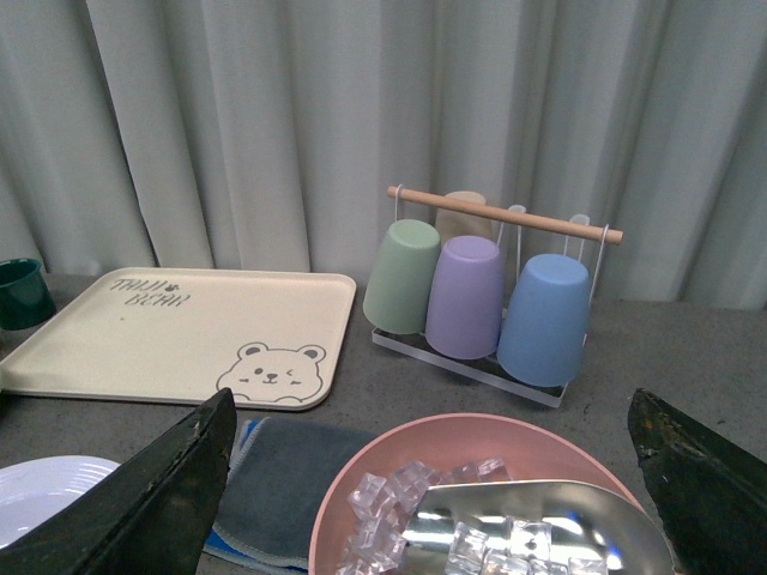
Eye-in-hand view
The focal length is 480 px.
The plate at (x=38, y=488) is the target. How far do I shift sideways and vertically to align in inches? Reply in plain English.
You'd go 11.5 inches to the left and 10.3 inches down.

Depth estimate for the plate at (x=38, y=488), please. Answer in inches. Reply in plain English.
Estimated at 15.2 inches.

